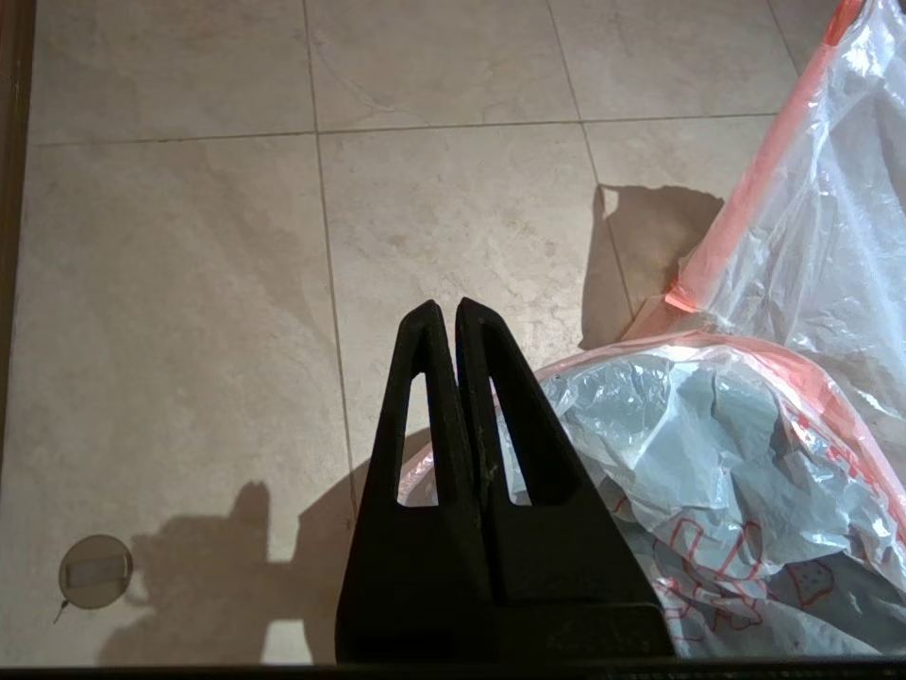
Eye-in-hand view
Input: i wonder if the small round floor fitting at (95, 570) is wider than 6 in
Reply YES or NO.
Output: NO
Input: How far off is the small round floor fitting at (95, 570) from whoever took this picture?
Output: 523 mm
